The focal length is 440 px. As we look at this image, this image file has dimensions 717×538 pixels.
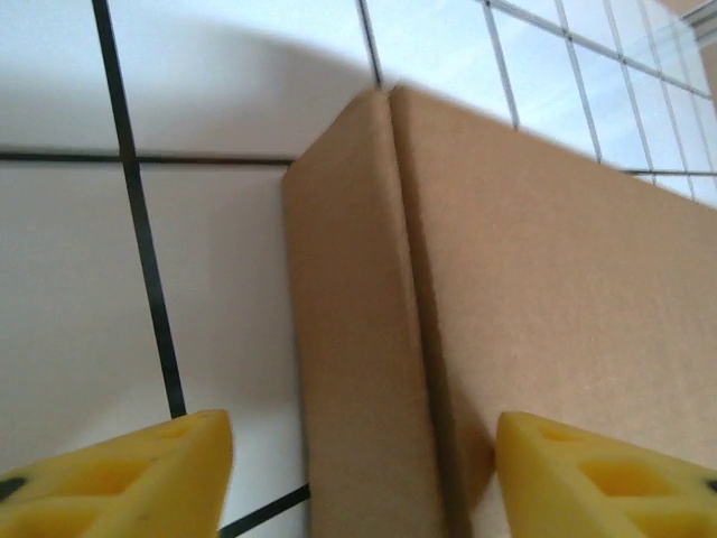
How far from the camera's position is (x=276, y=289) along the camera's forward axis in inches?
5.31

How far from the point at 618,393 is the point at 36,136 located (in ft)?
0.571

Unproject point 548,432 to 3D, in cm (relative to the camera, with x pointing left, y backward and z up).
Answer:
(-3.6, -8.3, -3.0)

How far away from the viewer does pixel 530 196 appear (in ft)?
0.445

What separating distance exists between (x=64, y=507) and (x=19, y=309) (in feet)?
0.192

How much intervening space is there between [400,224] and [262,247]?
0.049 metres

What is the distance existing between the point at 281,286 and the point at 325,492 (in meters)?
0.060

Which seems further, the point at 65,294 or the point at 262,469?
the point at 262,469

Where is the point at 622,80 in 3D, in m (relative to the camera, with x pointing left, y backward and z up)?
(-0.220, -0.362, 0.158)

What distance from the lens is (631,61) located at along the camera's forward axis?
0.386 meters

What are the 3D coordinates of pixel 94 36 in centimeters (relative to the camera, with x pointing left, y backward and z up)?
(6.9, -11.6, 6.2)

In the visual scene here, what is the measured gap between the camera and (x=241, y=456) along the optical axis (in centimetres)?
11.9

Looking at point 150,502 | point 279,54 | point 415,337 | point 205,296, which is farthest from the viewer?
point 279,54

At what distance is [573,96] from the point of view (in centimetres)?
29.6

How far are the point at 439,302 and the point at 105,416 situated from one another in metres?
0.082

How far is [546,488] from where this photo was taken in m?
0.073

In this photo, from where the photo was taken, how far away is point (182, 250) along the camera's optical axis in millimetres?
120

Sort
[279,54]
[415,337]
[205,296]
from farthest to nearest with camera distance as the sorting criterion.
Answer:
[279,54]
[205,296]
[415,337]

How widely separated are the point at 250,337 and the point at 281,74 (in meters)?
0.090

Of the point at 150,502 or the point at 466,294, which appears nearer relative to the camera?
the point at 150,502

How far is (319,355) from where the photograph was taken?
12.7 centimetres

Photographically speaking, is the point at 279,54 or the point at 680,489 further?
the point at 279,54

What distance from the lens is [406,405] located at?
101mm
